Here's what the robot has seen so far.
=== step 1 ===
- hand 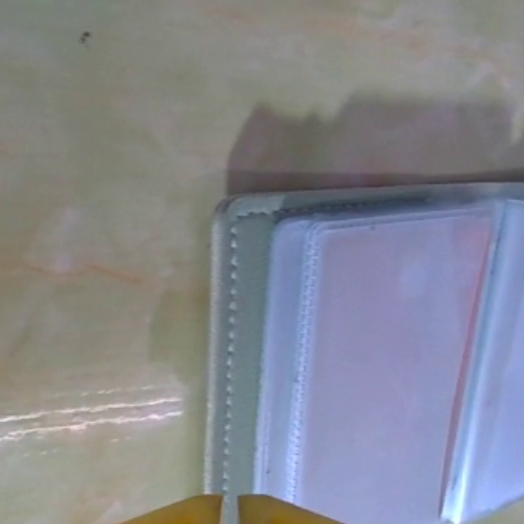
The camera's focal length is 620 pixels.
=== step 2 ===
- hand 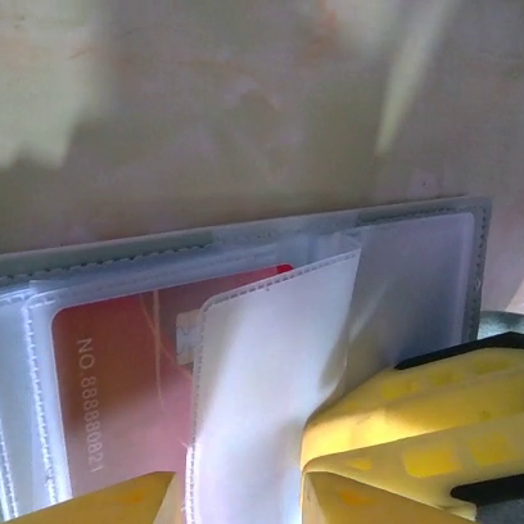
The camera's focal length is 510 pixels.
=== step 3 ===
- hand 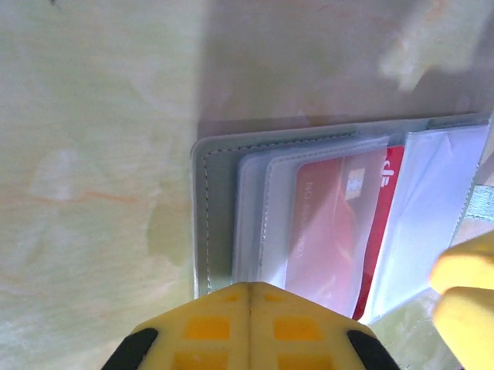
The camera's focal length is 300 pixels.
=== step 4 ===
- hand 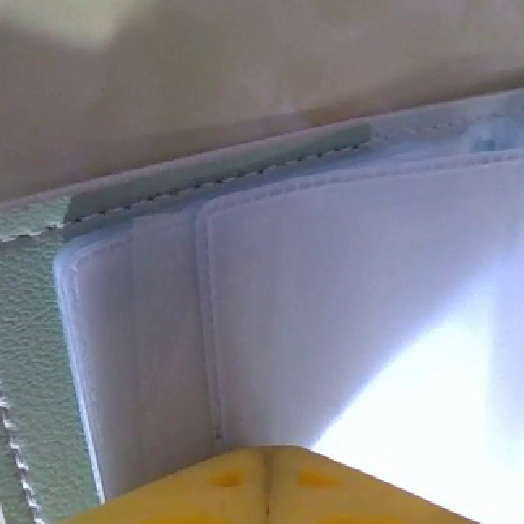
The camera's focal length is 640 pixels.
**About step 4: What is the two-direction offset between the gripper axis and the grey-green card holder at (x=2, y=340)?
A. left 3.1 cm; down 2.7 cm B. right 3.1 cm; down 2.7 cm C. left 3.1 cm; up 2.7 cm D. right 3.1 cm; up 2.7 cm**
C

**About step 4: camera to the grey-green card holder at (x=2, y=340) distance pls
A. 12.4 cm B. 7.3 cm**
B

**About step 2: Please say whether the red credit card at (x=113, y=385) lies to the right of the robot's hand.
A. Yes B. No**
B

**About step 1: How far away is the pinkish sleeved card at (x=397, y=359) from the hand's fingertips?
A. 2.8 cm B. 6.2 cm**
B

